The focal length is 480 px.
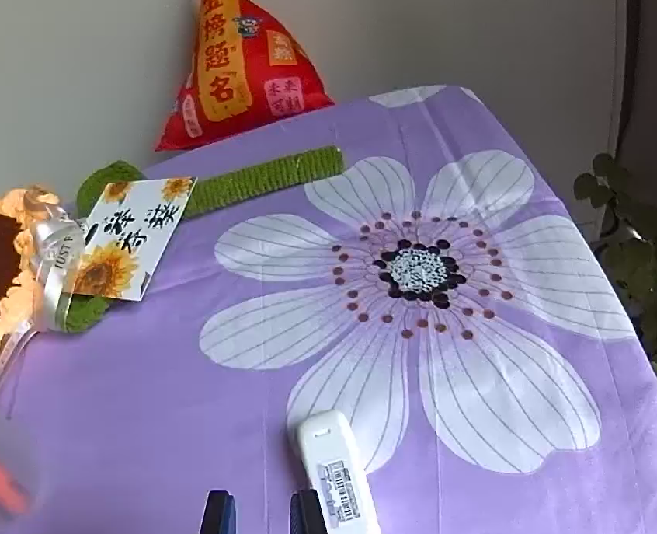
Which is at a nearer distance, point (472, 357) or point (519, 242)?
point (472, 357)

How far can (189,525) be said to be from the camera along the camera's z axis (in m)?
0.20

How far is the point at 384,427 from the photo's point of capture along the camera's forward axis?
0.719 feet

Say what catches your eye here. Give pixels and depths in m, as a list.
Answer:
- purple floral cloth [127, 410]: 0.258 m
- glossy correction tape [333, 462]: 0.194 m

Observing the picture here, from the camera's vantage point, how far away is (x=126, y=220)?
338mm

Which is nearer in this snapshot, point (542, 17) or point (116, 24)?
point (116, 24)

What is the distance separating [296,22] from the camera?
21.76 inches

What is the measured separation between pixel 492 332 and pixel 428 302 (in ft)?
0.13

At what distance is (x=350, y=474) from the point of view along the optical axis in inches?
7.45

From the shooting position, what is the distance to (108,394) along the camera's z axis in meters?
0.27

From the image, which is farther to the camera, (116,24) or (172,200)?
(116,24)

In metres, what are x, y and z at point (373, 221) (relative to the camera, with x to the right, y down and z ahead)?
(0.030, -0.031, 0.314)

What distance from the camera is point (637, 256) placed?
474 mm

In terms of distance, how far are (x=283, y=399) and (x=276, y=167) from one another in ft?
0.59

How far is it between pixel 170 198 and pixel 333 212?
120 mm

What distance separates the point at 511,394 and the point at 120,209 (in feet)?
0.98

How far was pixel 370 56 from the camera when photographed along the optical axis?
0.60m

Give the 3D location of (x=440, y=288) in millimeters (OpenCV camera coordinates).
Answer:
(64, 11, 268)
